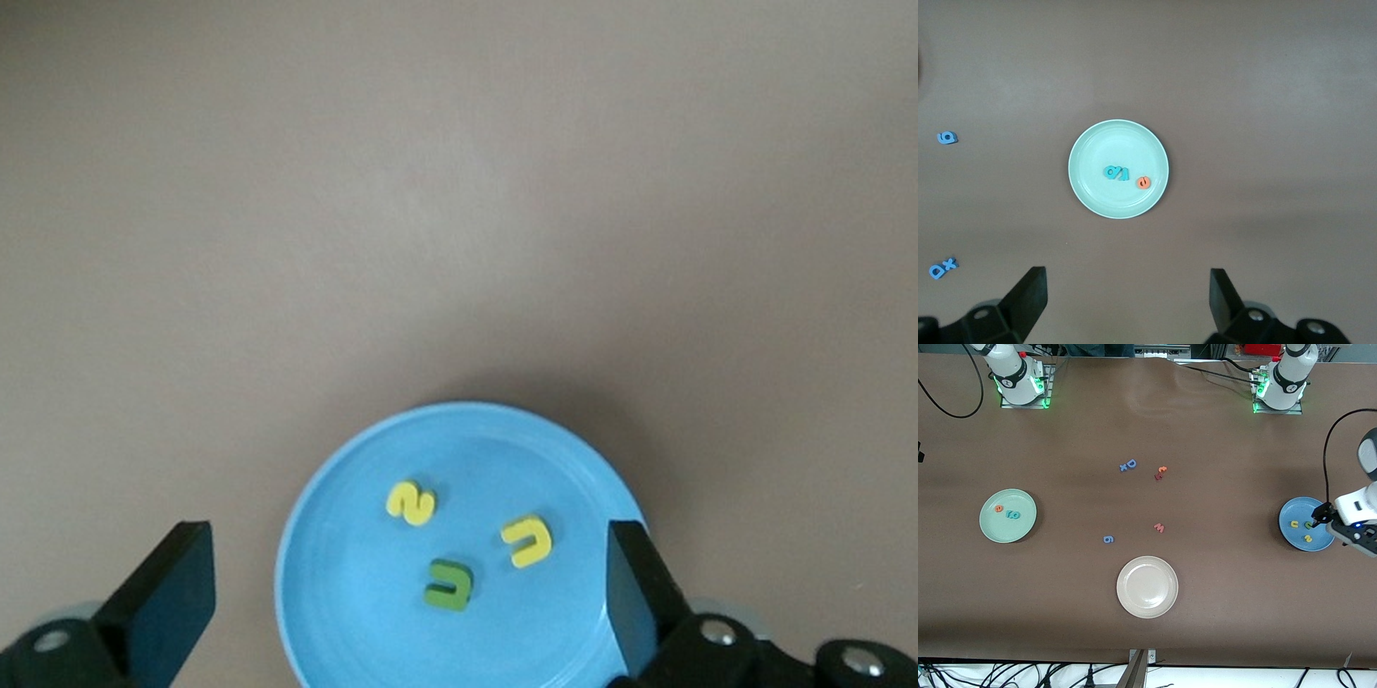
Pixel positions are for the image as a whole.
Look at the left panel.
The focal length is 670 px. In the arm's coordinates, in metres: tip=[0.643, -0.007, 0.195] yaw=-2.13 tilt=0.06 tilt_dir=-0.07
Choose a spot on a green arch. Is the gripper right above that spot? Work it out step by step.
Green arch: pixel (450, 584)
Where the gripper would land: (446, 381)
Gap right in the image ~ 0.000 m
Gap up in the image ~ -0.111 m
Image right, in the arm's axes = (cos(yaw), sin(yaw)) = (cos(-2.13), sin(-2.13)) = (-0.531, -0.848)
Image up, in the arm's axes = (-sin(yaw), cos(yaw)) = (0.848, -0.531)
Move = gap right * image right + gap up * image up = 0.000 * (-0.531, -0.848) + (-0.111) * (0.848, -0.531) = (-0.094, 0.059) m
New position = tip + move = (0.643, -0.007) + (-0.094, 0.059) = (0.549, 0.052) m
Distance to move = sqrt((-0.094)**2 + 0.059**2) = 0.111 m
Lined up (within 0.02 m)? 0.111 >= 0.02, so no
